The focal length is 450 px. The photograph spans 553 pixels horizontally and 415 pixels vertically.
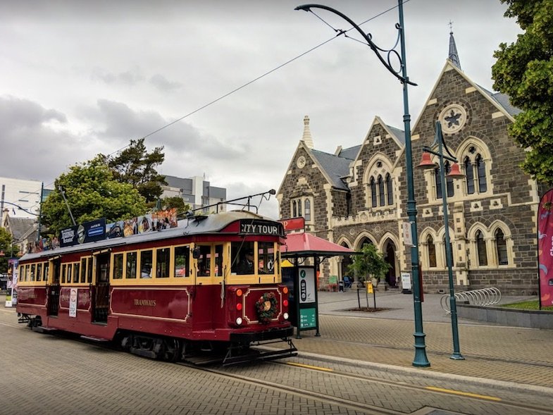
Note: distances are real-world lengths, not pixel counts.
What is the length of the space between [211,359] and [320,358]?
2.61 metres

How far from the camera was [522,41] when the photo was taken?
46.7 feet

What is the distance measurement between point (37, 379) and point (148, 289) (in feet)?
9.77

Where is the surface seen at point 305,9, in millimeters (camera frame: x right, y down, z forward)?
(580, -3972, 8946)

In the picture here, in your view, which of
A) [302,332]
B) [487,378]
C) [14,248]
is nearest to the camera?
[487,378]

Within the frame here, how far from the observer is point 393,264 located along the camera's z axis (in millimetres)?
35757

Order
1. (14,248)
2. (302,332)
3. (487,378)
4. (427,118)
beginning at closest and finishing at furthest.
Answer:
(487,378)
(302,332)
(427,118)
(14,248)

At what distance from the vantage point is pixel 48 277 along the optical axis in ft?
55.0

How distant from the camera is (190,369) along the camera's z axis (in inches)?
390

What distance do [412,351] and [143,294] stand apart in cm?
692

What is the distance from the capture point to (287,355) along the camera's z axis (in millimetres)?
10414

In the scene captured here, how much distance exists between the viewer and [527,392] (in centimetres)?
752

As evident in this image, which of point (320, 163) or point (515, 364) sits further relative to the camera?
point (320, 163)

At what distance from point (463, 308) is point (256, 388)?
12.3m

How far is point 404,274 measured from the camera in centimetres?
2858

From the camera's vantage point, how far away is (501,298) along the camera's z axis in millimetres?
24446

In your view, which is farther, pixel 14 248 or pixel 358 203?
pixel 14 248

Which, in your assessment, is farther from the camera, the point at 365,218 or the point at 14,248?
the point at 14,248

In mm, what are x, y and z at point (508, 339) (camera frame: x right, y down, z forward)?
(6495, 3699, 12458)

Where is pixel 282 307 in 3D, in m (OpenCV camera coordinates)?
(0.15, 2.32, 10.32)

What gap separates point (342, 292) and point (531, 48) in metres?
23.6

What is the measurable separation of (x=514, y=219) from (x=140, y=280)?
23.0 m

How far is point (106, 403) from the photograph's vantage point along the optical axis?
726 centimetres
